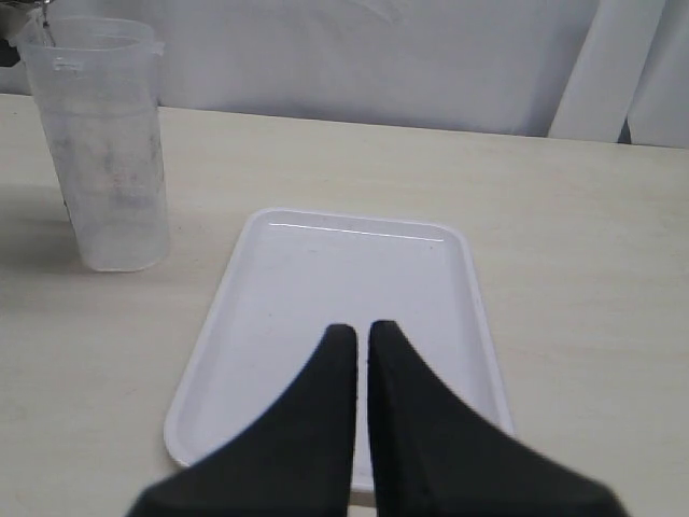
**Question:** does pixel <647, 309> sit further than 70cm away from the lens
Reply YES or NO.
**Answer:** NO

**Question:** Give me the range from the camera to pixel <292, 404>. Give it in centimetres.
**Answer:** 8.0

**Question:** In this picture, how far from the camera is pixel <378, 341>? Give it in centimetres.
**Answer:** 10.4

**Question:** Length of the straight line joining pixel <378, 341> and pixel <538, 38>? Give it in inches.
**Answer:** 25.6

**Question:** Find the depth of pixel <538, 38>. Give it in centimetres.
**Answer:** 65.3

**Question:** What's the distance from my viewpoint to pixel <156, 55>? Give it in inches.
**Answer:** 13.8

